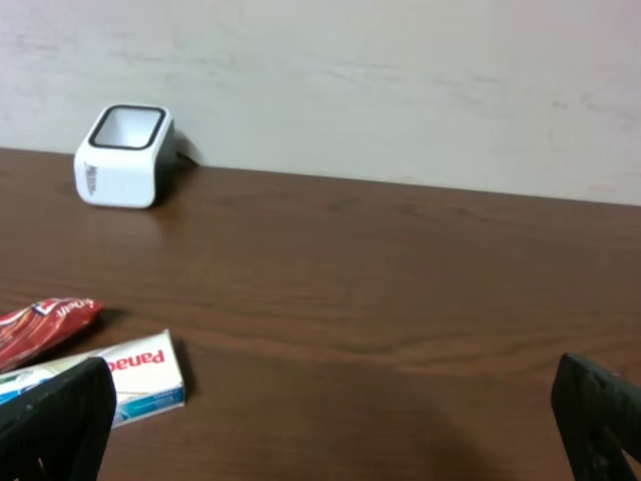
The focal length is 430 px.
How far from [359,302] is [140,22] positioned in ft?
1.40

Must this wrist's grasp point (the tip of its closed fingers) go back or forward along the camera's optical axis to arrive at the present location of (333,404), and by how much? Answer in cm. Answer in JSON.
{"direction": "forward", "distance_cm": 18.9}

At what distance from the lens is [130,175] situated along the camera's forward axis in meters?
0.46

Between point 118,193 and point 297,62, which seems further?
point 297,62

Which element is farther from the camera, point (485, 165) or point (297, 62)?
point (485, 165)

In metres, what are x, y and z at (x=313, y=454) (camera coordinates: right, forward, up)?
(-0.004, 0.252, -0.125)

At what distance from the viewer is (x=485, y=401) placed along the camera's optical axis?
293 mm

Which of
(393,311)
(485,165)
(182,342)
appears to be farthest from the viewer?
(485,165)

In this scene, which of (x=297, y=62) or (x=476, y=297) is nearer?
(x=476, y=297)

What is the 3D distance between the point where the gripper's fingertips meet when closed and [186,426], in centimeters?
20.2

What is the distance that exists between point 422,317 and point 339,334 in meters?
0.07

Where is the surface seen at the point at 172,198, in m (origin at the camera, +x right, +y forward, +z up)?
(-0.174, 0.514, 0.050)

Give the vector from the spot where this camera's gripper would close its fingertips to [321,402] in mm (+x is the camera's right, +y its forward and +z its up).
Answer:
(-1, 189, -72)

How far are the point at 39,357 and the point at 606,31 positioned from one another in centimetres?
65.0

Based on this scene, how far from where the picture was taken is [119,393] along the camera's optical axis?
9.94 inches

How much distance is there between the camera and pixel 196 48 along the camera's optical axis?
0.53m

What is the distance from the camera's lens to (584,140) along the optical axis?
21.94 inches

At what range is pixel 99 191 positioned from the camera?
47.2 cm

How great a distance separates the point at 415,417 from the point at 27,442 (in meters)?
0.25

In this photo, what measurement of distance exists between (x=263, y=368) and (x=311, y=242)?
173mm

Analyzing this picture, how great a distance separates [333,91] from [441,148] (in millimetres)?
162

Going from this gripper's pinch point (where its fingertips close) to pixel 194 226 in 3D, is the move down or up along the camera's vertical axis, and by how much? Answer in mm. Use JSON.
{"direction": "up", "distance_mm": 49}

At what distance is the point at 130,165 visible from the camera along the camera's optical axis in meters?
0.46

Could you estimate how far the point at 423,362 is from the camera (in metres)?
0.32

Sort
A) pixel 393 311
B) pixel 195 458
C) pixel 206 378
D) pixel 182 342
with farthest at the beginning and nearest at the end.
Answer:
pixel 393 311, pixel 182 342, pixel 206 378, pixel 195 458

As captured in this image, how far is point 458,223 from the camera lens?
509 millimetres

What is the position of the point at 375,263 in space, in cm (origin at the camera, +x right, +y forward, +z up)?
(5.5, 42.5, -2.3)
